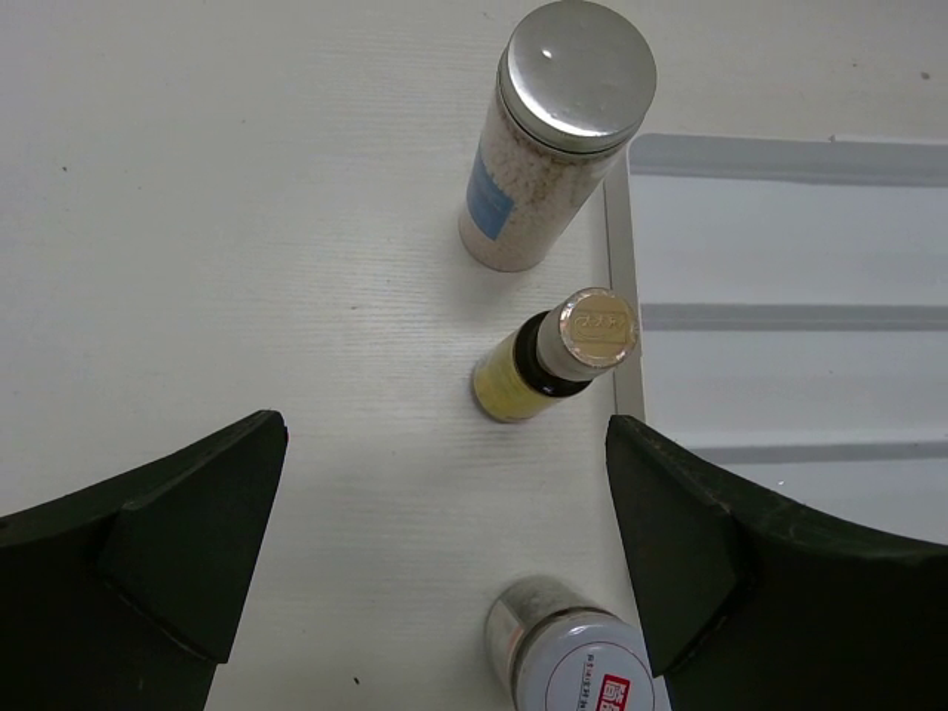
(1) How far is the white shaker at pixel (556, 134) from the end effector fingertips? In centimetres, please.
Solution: 12.1 cm
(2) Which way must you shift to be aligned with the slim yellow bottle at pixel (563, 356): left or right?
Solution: right
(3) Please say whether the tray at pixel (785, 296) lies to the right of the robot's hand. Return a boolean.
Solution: true
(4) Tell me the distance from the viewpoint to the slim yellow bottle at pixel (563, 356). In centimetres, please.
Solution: 19.3 cm
